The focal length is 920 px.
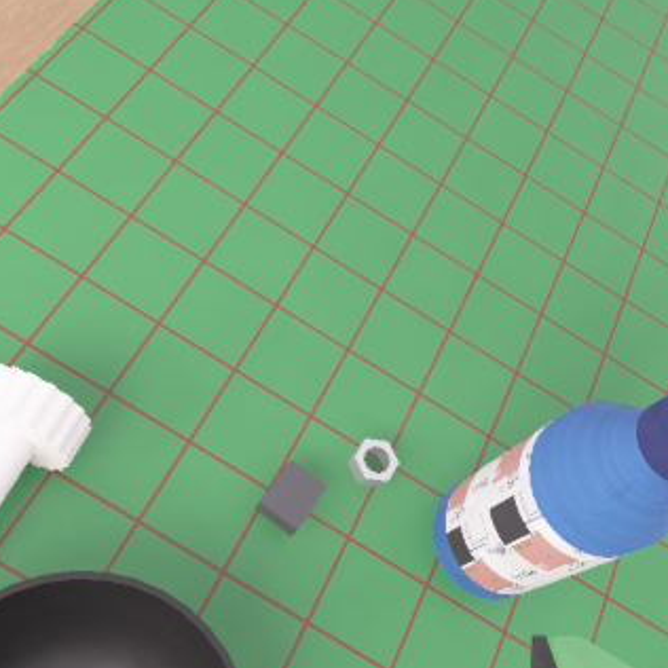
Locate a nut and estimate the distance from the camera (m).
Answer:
(381,453), 0.436 m

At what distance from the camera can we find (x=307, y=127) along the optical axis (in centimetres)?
51.3

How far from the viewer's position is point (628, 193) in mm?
570

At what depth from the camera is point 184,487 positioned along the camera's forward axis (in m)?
0.407

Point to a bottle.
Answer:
[580, 493]

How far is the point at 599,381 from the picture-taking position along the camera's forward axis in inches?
19.73

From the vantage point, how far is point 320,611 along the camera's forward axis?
15.82 inches

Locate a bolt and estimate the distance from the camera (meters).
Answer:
(13, 438), 0.360 meters

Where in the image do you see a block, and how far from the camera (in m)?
(290, 497), 0.407 m

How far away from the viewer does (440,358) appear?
476mm

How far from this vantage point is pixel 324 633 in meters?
0.399

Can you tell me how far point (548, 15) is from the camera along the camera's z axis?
62.0cm
